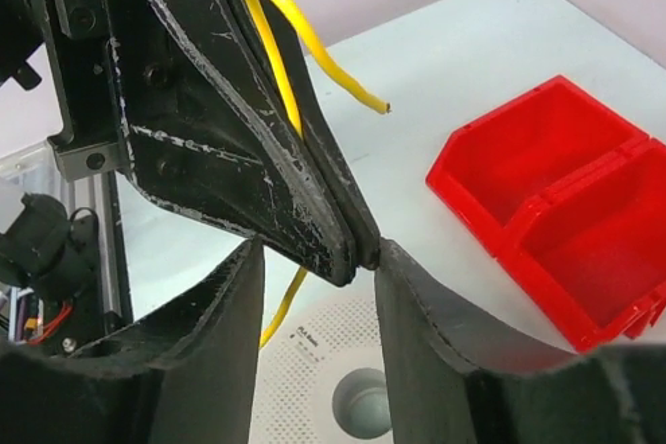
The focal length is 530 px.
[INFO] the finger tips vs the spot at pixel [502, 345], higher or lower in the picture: higher
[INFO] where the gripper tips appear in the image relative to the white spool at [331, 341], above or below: above
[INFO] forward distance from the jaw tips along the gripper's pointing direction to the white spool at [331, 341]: 10 centimeters
